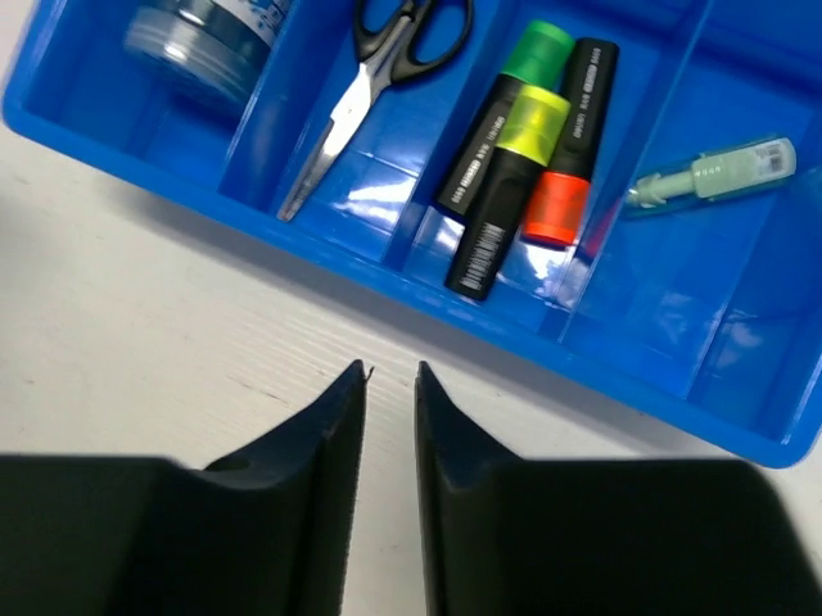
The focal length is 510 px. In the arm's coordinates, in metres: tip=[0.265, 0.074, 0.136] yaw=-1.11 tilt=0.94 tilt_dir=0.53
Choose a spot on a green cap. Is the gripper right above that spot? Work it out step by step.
Green cap: at (543, 50)
Going straight down, the gripper lands at: (421, 358)
Error right in the image ≈ 0.062 m
Error up in the image ≈ 0.154 m
Image right, in the arm's axes = (cos(yaw), sin(yaw)) = (cos(-1.11), sin(-1.11)) = (0.445, -0.896)
Image up, in the arm's axes = (-sin(yaw), cos(yaw)) = (0.896, 0.445)
Move = error right × image right + error up × image up = 0.062 × (0.445, -0.896) + 0.154 × (0.896, 0.445) = (0.166, 0.013) m
New position = tip + move = (0.265, 0.074) + (0.166, 0.013) = (0.431, 0.087) m
Length of the move = √(0.166² + 0.013²) = 0.167 m
Lined up (within 0.02 m)? 0.167 ≥ 0.02, so no
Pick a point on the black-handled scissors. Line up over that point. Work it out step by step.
Black-handled scissors: at (387, 51)
Going straight down, the gripper lands at: (421, 358)
Error right in the image ≈ -0.018 m
Error up in the image ≈ 0.163 m
Image right, in the arm's axes = (cos(yaw), sin(yaw)) = (cos(-1.11), sin(-1.11)) = (0.445, -0.896)
Image up, in the arm's axes = (-sin(yaw), cos(yaw)) = (0.896, 0.445)
Move = error right × image right + error up × image up = -0.018 × (0.445, -0.896) + 0.163 × (0.896, 0.445) = (0.138, 0.089) m
New position = tip + move = (0.265, 0.074) + (0.138, 0.089) = (0.403, 0.163) m
Length of the move = √(0.138² + 0.089²) = 0.164 m
Lined up before the move (within 0.02 m)? 0.164 ≥ 0.02, so no
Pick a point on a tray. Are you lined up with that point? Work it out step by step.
Tray: at (686, 315)
Going straight down, the gripper lands at: (421, 358)
Error right in the image ≈ 0.137 m
Error up in the image ≈ 0.024 m
Image right, in the arm's axes = (cos(yaw), sin(yaw)) = (cos(-1.11), sin(-1.11)) = (0.445, -0.896)
Image up, in the arm's axes = (-sin(yaw), cos(yaw)) = (0.896, 0.445)
Move = error right × image right + error up × image up = 0.137 × (0.445, -0.896) + 0.024 × (0.896, 0.445) = (0.082, -0.112) m
New position = tip + move = (0.265, 0.074) + (0.082, -0.112) = (0.347, -0.038) m
Length of the move = √(0.082² + (-0.112)²) = 0.139 m
Lined up (within 0.02 m)? 0.139 ≥ 0.02, so no
